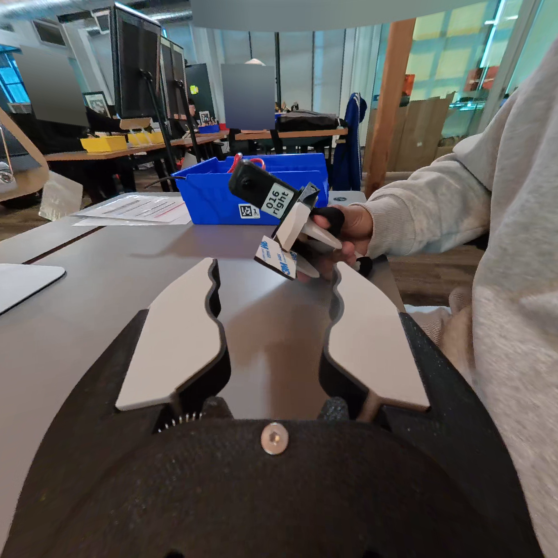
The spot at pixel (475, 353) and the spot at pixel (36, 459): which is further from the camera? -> The spot at pixel (475, 353).
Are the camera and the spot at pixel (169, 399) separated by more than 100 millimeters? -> No.
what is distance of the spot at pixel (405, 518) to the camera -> About 40 millimeters.
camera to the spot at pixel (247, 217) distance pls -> About 473 millimeters.
